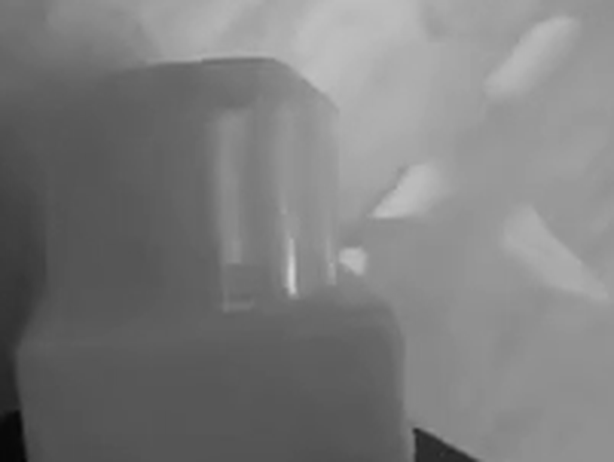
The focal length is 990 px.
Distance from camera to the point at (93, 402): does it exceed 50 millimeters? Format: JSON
{"value": true}
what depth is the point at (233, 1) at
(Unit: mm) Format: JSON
{"value_mm": 106}
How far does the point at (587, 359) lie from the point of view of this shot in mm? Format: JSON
{"value_mm": 124}
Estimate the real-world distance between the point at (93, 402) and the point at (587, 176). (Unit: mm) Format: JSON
{"value_mm": 68}
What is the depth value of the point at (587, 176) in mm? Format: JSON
{"value_mm": 121}
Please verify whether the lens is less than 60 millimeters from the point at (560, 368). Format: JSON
{"value": false}
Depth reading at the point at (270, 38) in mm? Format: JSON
{"value_mm": 107}
